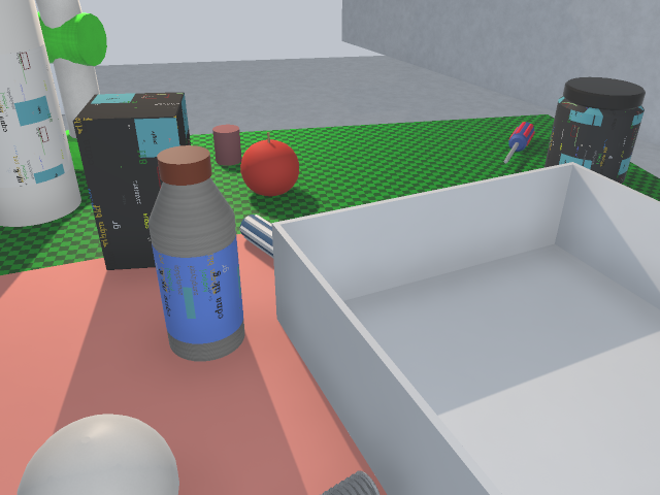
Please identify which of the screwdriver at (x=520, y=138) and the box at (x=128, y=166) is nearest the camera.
box

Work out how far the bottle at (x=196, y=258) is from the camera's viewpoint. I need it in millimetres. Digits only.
341

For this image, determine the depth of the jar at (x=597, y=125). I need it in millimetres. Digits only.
580

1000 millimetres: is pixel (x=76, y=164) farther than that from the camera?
no

